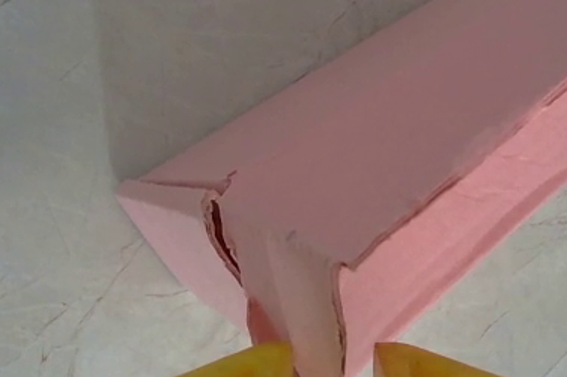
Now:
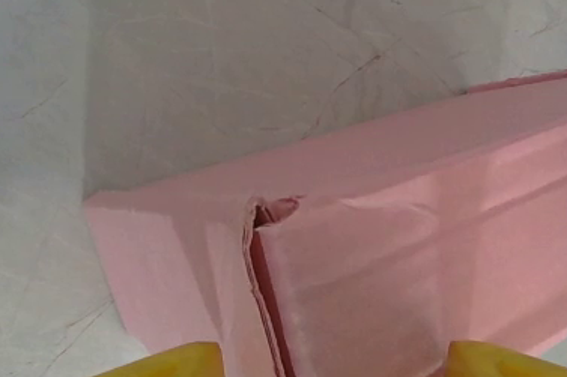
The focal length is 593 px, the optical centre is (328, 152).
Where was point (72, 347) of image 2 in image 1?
[130, 265]
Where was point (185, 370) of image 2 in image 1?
on the gripper
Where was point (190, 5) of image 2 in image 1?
out of view
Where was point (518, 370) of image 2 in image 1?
on the gripper
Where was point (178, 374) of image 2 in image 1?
on the gripper
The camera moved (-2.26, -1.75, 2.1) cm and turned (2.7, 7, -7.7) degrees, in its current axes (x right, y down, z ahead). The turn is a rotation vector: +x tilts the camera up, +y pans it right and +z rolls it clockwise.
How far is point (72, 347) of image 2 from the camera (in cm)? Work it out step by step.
Same point in image 1: (130, 265)
Lens distortion: small
With the camera's turn undone = (130, 265) rotated by (-2.7, -7, 7.7) degrees = (27, 266)
Shift in y = 266 - 347 = -81 px
Pixels from centre = 266 - 152 = 114 px
Depth = (focal length * move down - pixels from centre * move ahead) / shift = (593 * (-1.75) - 114 * 2.1) / (-81) = (-1037.75 - 239.4) / (-81) = -1277.15 / (-81) = 15.8 cm
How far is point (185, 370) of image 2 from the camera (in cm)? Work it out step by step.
Same point in image 1: it moves with the camera, so can't triangulate
Estimated depth ~ 7.9 cm
